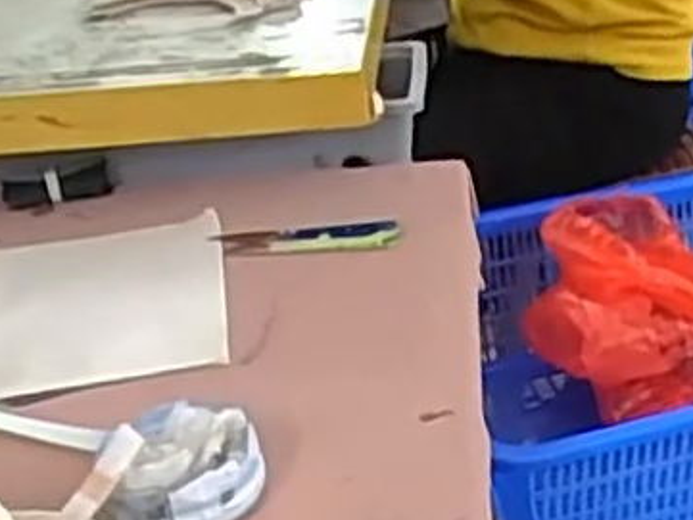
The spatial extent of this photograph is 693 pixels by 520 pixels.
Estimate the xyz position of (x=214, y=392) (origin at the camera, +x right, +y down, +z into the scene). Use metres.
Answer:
(-0.068, 0.070, 0.649)

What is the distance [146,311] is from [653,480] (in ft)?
1.30

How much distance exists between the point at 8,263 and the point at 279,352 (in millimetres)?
233

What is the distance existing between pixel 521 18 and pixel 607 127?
0.27 metres

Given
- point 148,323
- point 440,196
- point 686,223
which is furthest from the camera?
point 686,223

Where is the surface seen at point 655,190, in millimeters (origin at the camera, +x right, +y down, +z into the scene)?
(303, -69, 1185)

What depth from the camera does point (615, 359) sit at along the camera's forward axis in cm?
97.3

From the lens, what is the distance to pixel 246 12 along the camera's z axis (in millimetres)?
930

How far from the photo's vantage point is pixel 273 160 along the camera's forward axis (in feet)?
2.91

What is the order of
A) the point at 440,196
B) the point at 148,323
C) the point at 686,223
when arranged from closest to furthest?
the point at 148,323 → the point at 440,196 → the point at 686,223

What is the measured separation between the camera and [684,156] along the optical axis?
1.24m

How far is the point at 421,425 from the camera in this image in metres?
0.59

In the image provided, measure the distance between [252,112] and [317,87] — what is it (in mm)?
47

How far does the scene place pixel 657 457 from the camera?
0.87 m

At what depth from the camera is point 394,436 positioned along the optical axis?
0.59 m

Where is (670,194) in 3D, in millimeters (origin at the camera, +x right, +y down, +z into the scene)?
(319, -65, 1187)

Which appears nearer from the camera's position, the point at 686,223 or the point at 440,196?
the point at 440,196

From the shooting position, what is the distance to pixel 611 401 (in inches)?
42.11

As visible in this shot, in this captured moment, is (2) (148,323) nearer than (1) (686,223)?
Yes

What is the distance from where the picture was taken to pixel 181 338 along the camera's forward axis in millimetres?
700

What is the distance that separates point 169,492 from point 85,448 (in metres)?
0.10

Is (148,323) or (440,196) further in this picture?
(440,196)

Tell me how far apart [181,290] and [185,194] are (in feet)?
0.48
